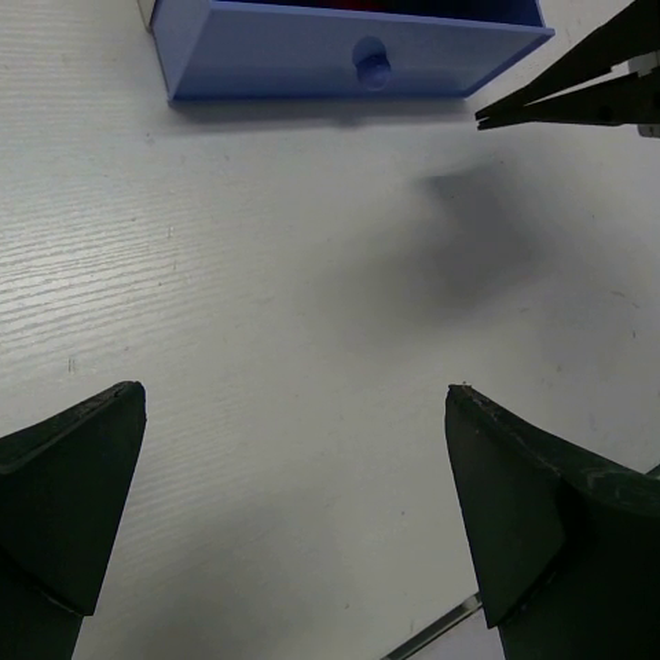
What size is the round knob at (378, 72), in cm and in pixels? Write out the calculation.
True size: about 1.9 cm
Edge pixels: (357, 77), (391, 69)
Apparent size = sqrt((391 - 357)^2 + (77 - 69)^2) = 35 px
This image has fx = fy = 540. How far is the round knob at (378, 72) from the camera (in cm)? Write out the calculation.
Distance from the camera = focal length * true size / apparent size = 540 * 1.9 / 35 = 29.3 cm
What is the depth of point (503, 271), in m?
0.39
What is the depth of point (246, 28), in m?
0.24
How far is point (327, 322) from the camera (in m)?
0.31
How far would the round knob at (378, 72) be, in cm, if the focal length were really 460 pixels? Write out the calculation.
Distance from the camera = focal length * true size / apparent size = 460 * 1.9 / 35 = 25.0 cm
